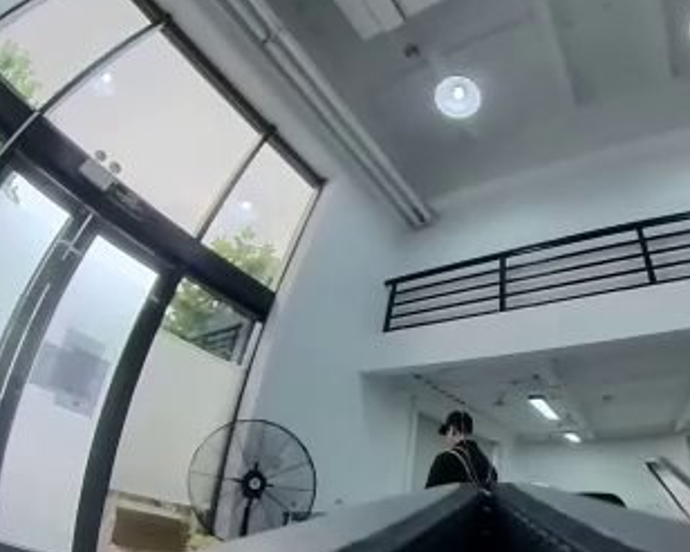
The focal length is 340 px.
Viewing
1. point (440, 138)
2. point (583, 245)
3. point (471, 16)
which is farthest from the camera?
point (440, 138)

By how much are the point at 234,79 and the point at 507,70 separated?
128.96 inches

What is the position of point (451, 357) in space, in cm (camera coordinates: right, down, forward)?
(97.7, 78.2, 303.6)

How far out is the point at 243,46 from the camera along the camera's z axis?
340.9 centimetres

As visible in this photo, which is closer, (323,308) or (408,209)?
(323,308)

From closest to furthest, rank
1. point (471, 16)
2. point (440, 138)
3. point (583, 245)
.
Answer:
point (583, 245) < point (471, 16) < point (440, 138)

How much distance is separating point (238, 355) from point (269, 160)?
2.155 m

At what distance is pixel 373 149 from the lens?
161.01 inches

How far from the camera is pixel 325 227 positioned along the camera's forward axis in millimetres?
3949

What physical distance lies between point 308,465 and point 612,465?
6160 mm

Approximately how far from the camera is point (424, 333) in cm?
344.2

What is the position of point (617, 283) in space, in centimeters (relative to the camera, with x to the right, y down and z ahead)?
(239.4, 2.2, 235.0)

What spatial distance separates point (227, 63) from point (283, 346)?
115.82 inches

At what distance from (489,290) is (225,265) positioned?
2.598m

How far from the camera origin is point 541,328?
8.261 ft

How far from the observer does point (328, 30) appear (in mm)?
4107

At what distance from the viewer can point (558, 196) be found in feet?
10.987

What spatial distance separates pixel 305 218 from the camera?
13.566ft

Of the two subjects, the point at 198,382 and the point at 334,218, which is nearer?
the point at 198,382

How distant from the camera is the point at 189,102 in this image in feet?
11.050

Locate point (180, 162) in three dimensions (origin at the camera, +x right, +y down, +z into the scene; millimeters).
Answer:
(-1557, -1031, 3211)

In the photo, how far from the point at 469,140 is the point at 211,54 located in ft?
11.460

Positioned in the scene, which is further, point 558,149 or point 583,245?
point 558,149
